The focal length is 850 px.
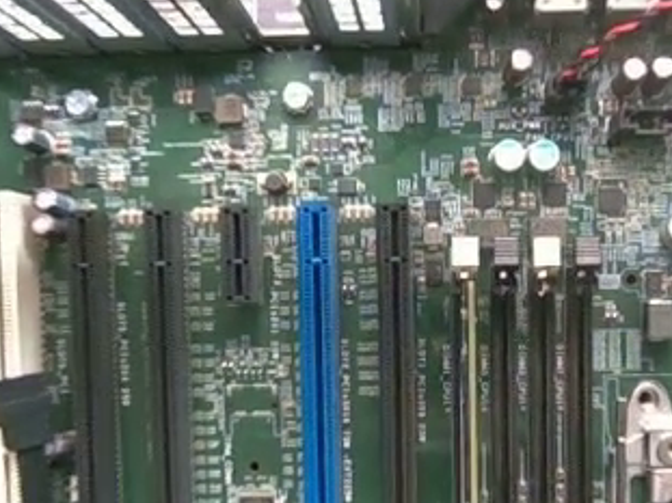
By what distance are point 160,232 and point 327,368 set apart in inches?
2.22

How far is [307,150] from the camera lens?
23.4 cm

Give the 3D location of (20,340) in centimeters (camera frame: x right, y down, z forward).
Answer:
(-8.1, 2.3, 22.7)

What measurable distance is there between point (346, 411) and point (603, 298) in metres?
0.075

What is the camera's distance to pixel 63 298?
0.239 metres

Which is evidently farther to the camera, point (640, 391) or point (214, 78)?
point (214, 78)

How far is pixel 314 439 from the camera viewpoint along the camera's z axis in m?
0.219

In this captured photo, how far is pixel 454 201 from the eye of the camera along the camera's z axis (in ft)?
0.748

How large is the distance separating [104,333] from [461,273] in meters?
0.097

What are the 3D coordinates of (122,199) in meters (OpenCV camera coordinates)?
(-0.057, -0.013, 0.239)

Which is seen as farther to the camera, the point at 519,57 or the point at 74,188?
the point at 74,188

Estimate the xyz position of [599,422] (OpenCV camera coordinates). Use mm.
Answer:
(70, 45, 219)

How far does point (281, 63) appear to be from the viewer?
236 mm

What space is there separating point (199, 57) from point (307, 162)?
1.60 inches

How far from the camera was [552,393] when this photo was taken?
0.721 feet

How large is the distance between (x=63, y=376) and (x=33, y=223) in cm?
4.2

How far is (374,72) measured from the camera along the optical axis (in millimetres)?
233

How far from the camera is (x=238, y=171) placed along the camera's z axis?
0.772 feet

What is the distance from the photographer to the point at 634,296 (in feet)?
0.723

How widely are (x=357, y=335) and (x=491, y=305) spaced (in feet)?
0.121
